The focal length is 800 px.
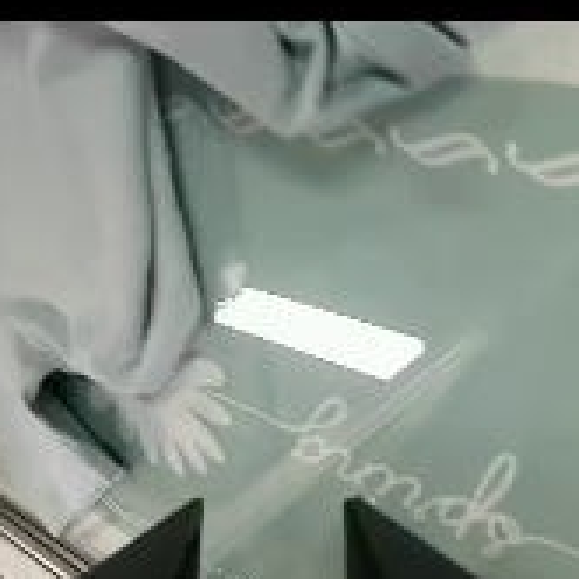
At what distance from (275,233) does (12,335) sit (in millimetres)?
186

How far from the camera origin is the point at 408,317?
24.7 centimetres

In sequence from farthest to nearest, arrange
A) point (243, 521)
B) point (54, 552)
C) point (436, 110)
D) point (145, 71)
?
point (54, 552) > point (243, 521) > point (145, 71) > point (436, 110)

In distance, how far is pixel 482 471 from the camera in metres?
0.25

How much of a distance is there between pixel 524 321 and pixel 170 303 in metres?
0.15

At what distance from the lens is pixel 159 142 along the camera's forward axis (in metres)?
0.29

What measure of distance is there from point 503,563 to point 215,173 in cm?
16.3

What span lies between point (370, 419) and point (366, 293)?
5.0cm

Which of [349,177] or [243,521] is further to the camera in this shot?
[243,521]

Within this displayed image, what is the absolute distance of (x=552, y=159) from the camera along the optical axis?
19.8 cm

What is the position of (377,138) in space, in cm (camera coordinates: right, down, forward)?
(2.4, -4.2, 22.8)

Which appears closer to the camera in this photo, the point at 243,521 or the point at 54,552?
the point at 243,521

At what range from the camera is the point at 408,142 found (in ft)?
0.73

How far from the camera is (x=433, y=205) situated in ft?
0.74

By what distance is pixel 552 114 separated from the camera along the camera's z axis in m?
0.19

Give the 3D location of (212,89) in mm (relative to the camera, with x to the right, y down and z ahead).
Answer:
(-25, -63, 262)

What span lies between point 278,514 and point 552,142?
0.21 m

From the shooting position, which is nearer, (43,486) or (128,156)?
(128,156)

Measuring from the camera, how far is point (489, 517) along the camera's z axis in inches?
10.24

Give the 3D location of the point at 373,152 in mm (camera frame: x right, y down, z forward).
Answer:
(24, -38, 231)

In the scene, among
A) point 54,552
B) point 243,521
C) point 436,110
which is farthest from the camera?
point 54,552

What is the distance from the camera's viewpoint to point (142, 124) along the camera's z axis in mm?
289

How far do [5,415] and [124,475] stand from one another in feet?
0.25
